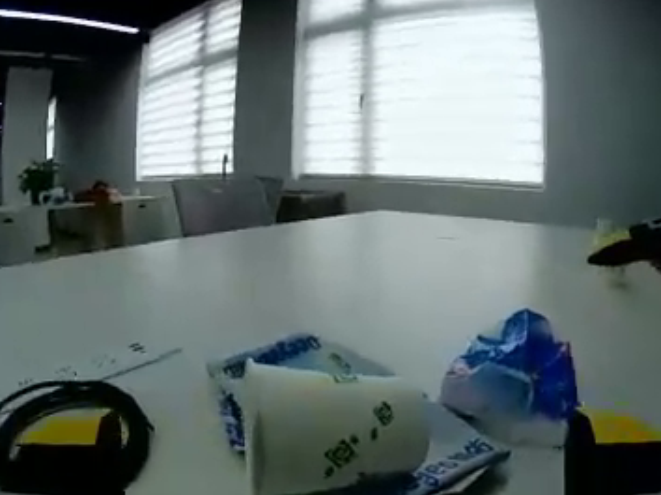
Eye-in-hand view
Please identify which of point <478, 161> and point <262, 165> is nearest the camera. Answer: point <478, 161>
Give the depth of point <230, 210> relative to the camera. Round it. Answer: 1.5 meters
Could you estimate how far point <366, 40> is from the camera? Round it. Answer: 2.5 meters
